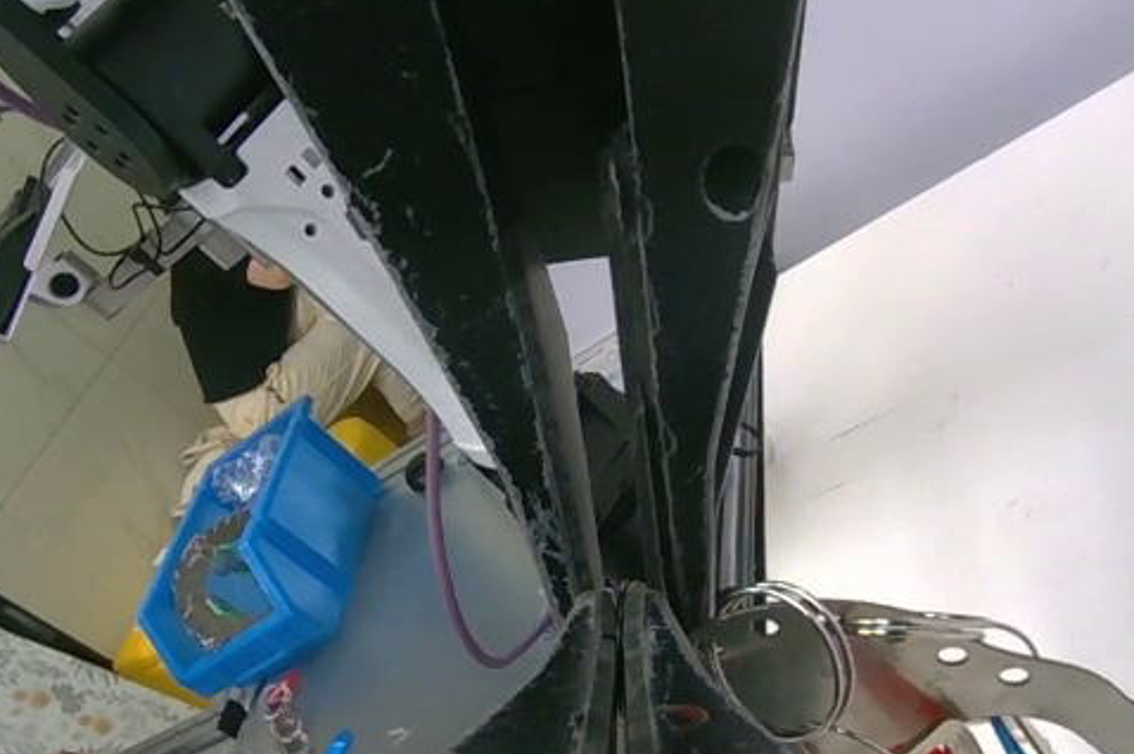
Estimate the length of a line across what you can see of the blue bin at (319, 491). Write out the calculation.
Physical size ≈ 25.7 cm
Edges: (199, 694), (329, 435)
Size in pixels = √((329 − 199)² + (694 − 435)²) = 290 px
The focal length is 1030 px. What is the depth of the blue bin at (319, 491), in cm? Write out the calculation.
Depth = focal length × physical size ÷ size in pixels = 1030 × 25.7 ÷ 290 = 91.3 cm
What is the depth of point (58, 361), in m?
2.69
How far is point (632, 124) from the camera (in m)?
0.12
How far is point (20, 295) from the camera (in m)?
0.72
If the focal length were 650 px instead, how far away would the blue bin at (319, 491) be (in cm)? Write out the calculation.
Depth = focal length × physical size ÷ size in pixels = 650 × 25.7 ÷ 290 = 57.6 cm
